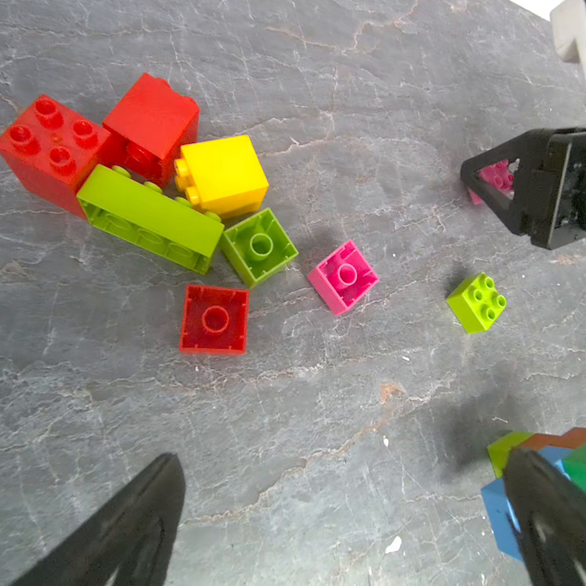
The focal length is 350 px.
The horizontal and vertical correction to target the green square lego brick at pixel (x=258, y=249) is 4.9 centimeters to the left and 0.5 centimeters up.
Distance from the claw tips to the pink brick at pixel (x=342, y=277) is estimated at 14.3 centimeters.
Looking down the gripper's axis, the fingertips are behind the green square lego brick at pixel (x=258, y=249) by 13.2 centimeters.
